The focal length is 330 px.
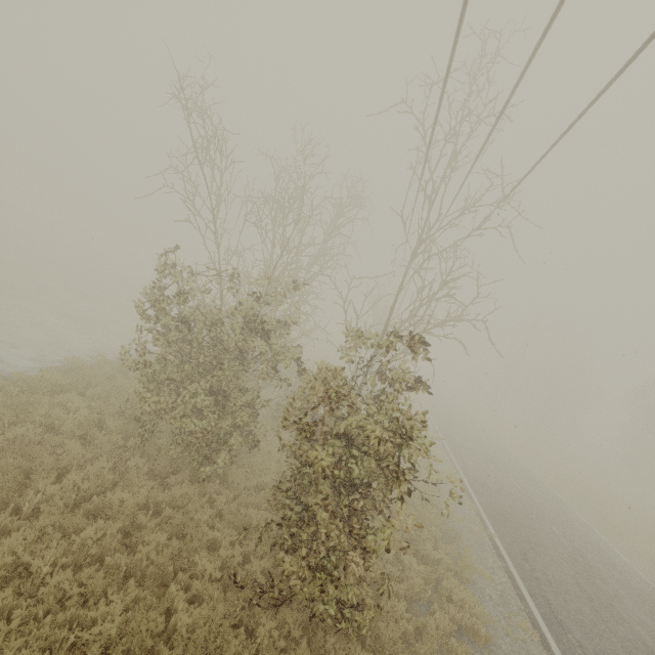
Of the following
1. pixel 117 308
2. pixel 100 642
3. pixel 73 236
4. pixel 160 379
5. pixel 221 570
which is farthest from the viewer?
pixel 73 236

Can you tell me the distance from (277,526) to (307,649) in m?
1.96

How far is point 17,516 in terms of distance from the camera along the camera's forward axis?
586 cm

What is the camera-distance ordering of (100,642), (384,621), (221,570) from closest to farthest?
(100,642) → (384,621) → (221,570)

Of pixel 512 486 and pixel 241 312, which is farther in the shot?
pixel 512 486

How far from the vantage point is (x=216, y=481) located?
340 inches

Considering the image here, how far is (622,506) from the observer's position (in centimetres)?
2334

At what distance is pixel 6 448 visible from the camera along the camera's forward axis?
7164 millimetres

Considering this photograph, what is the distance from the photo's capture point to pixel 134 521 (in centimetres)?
694

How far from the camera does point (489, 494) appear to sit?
1557 cm

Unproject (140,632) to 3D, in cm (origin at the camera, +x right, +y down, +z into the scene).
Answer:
(-270, 442, 474)

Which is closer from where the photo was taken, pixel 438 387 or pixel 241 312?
pixel 241 312

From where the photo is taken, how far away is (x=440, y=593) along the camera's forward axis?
8102mm

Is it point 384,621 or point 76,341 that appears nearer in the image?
point 384,621

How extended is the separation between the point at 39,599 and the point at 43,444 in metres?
3.89

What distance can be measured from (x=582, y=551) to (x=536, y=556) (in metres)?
3.75

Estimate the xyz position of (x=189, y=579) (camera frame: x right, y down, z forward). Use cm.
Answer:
(-249, 456, 592)

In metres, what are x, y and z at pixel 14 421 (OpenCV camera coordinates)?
(-7.76, 2.33, 8.13)

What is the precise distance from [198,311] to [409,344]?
17.4ft

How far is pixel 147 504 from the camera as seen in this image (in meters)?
7.44

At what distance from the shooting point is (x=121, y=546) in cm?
615
